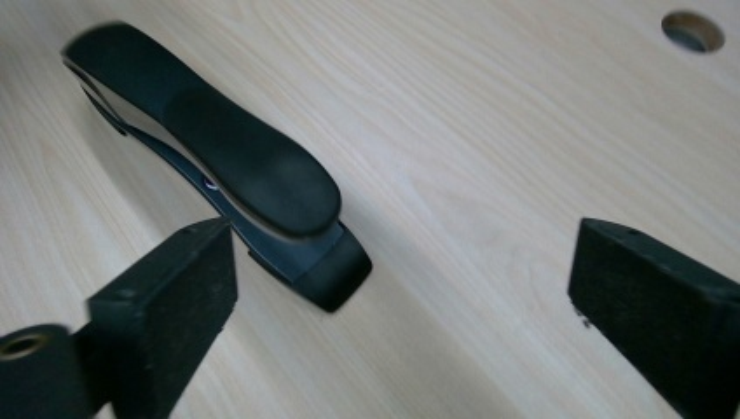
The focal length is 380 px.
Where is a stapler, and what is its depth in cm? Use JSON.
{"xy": [226, 157], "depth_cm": 14.8}
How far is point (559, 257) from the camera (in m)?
0.234
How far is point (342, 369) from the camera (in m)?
0.207
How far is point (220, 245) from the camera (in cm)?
8.3
